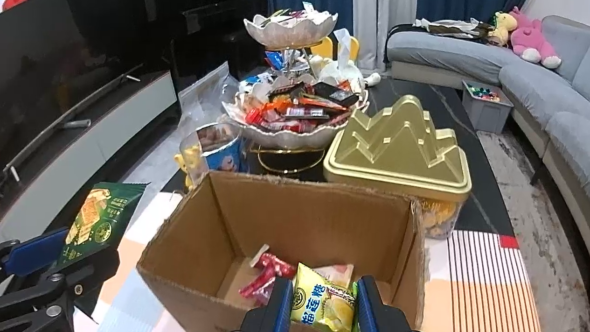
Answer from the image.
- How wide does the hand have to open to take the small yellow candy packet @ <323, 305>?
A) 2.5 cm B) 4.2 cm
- A)
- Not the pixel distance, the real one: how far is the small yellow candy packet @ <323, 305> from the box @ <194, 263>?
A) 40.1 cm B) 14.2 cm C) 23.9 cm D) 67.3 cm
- C)
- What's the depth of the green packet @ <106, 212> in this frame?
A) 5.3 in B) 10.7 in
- A)
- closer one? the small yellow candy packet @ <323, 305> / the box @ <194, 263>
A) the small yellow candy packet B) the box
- A)
